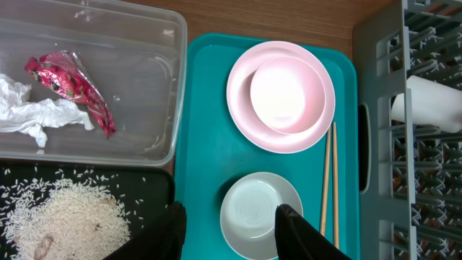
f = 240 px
**Are you pointing at the pink bowl at (287, 97) closely enough that the miss is under 5 cm? Answer yes or no.**
no

**How far in the gripper's pointing direction does the pink bowl at (287, 97) lie beyond the fingertips? (in centimeters)**
30.8 cm

**Quick one: lateral offset from the jaws to the pale-pink plate at (279, 143)? (in centimeters)**
7.7 cm right

**How far is it, along the gripper's heading, from the fingertips to the pale-pink plate at (279, 143)? (in centimeters)**
25.8 cm

